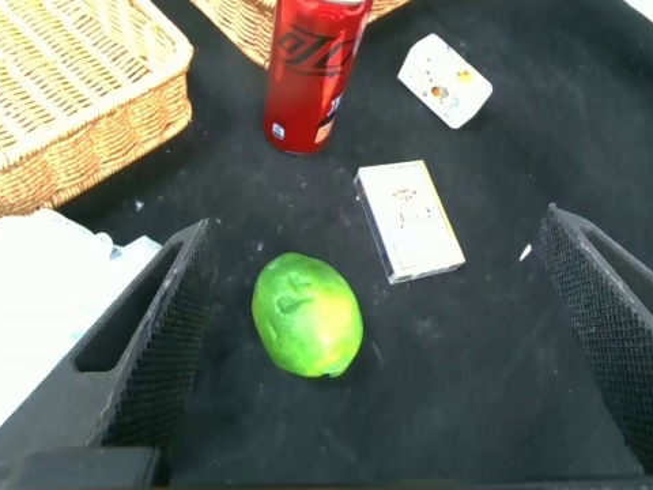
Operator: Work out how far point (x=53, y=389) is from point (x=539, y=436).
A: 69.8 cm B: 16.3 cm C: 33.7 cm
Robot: C
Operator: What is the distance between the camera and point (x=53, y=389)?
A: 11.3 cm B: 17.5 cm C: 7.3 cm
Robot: C
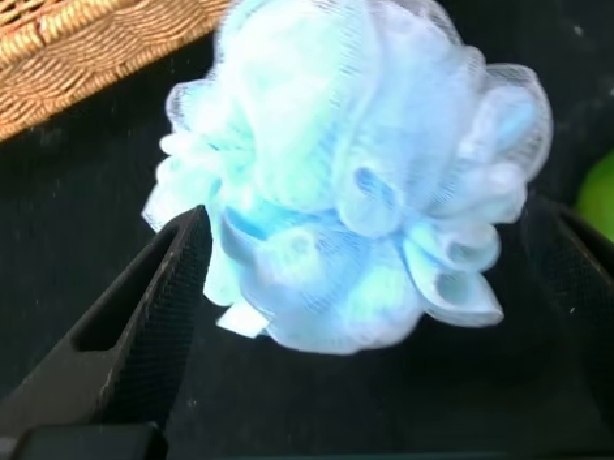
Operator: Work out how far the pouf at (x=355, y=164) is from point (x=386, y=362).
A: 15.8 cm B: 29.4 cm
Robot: A
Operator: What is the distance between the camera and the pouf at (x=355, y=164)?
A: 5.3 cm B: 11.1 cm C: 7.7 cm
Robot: B
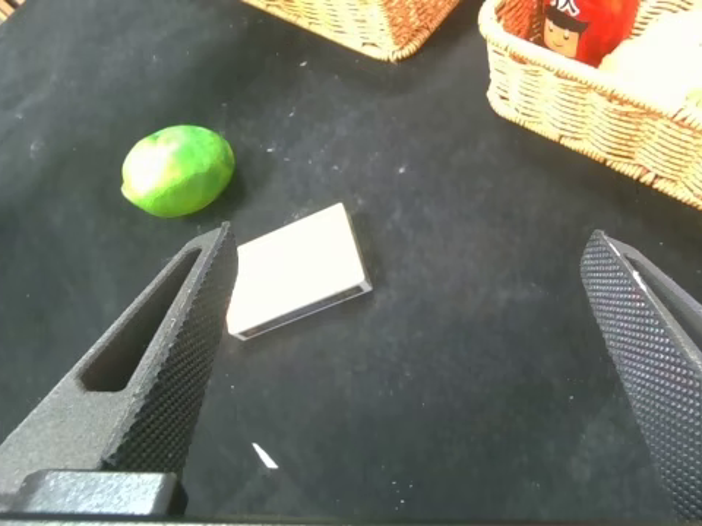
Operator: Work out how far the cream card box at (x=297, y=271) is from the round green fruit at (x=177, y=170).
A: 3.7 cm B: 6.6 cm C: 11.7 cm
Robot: C
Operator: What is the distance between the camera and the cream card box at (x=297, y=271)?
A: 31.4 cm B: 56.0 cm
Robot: A
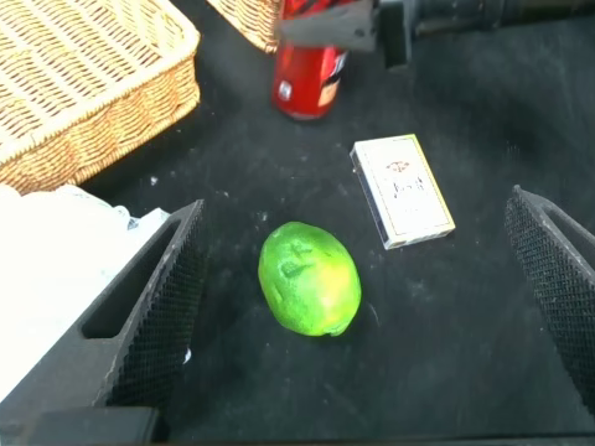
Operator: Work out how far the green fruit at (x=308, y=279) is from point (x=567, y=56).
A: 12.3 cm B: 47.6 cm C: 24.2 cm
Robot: B
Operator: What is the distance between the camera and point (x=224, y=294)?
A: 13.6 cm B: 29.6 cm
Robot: B
